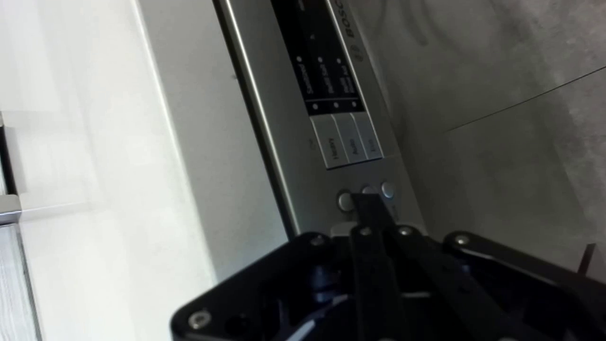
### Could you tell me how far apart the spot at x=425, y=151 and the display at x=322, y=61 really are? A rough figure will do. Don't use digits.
Eight hundred twenty-five millimetres.

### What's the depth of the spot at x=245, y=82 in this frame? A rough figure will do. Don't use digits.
One hundred sixty-eight millimetres.

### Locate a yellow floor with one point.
Not found.

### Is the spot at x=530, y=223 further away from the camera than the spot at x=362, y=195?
Yes.

